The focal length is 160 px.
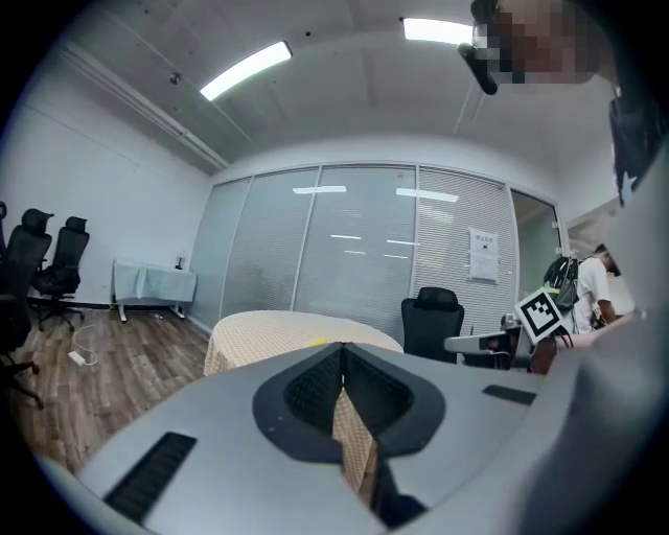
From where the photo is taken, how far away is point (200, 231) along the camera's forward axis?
2132 mm

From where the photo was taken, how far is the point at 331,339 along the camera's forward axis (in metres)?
0.77

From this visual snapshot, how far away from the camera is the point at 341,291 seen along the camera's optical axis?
1.44m

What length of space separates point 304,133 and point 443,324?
111.65 inches

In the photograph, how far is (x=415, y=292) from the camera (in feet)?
4.17

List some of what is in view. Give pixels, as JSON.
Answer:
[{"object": "glass wall", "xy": [344, 252]}]

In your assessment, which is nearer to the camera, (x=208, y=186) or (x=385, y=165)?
(x=385, y=165)

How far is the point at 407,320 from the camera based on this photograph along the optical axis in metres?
1.11

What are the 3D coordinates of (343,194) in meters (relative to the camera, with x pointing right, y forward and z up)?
(0.069, 1.579, 0.753)

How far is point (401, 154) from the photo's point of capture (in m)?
1.48

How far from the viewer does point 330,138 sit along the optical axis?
5.716ft

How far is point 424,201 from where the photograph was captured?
4.454ft

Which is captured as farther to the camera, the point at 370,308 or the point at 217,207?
the point at 217,207

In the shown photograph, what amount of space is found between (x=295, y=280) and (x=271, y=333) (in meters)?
0.89

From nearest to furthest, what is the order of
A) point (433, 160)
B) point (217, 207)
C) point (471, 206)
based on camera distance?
point (471, 206), point (433, 160), point (217, 207)

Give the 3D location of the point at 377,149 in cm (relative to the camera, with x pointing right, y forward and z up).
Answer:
(47.6, 155.7, 135.1)

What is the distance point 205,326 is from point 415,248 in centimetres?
285.2

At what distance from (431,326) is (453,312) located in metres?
0.21
